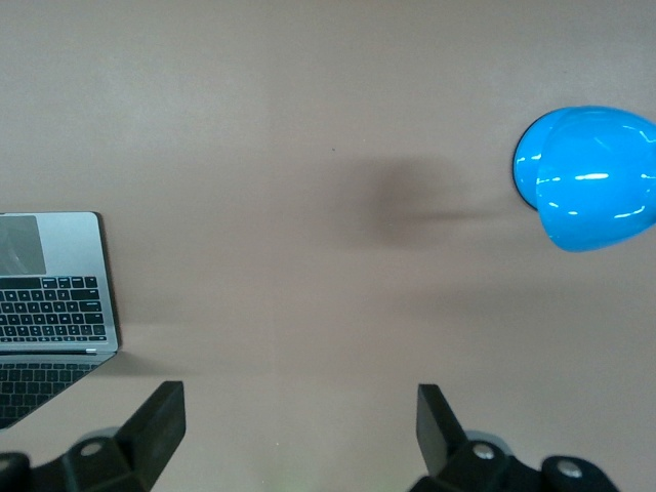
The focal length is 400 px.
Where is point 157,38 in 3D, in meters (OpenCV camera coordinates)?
(-0.220, -0.266, 0.499)

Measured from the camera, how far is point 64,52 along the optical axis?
0.504m

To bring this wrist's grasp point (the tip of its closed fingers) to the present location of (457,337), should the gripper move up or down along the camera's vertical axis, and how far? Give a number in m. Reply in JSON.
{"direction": "down", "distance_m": 0.074}

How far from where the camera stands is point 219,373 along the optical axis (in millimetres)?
604

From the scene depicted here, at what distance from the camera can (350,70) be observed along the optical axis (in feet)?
1.663

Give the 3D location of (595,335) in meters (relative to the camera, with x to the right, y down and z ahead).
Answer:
(0.395, 0.132, 0.587)

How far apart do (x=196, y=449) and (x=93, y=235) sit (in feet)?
1.218

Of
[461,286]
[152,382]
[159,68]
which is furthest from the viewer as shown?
[152,382]

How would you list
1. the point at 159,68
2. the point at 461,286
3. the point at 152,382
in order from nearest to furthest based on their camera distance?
the point at 159,68, the point at 461,286, the point at 152,382

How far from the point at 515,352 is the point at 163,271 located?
53.3 cm

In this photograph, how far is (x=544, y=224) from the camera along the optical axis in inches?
12.47

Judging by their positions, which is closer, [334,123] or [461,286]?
[334,123]

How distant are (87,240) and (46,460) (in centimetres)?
38.9

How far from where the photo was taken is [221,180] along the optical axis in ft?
1.769

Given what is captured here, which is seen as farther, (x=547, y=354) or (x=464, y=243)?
(x=547, y=354)

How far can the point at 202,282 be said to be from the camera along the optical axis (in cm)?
57.2

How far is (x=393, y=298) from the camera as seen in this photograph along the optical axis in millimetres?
576

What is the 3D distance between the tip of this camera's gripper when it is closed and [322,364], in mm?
452

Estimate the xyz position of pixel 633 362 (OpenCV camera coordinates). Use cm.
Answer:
(46.1, 17.4, 59.7)

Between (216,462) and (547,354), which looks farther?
(216,462)

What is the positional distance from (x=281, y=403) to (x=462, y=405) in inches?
11.13

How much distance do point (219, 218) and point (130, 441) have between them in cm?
45.9

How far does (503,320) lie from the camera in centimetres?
58.3

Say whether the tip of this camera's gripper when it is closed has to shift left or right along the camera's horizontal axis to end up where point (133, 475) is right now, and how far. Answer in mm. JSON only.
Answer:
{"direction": "left", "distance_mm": 34}

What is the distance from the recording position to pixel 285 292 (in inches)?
22.62

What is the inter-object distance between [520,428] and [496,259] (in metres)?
0.285

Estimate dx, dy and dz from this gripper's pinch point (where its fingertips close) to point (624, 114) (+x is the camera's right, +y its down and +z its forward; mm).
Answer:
(235, -161, 135)
